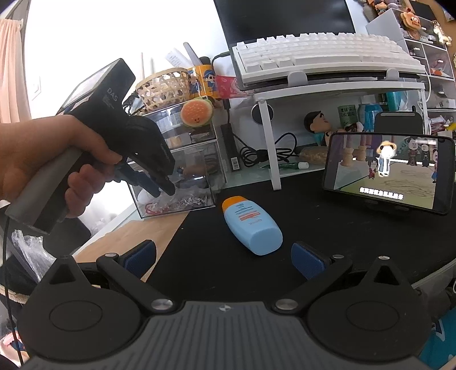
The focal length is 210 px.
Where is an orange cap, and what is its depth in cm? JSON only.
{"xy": [231, 201], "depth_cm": 26.2}
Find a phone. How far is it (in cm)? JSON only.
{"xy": [393, 168], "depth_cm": 17.1}
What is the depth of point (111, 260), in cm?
8.0
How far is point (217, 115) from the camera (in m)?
0.439
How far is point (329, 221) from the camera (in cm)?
20.5
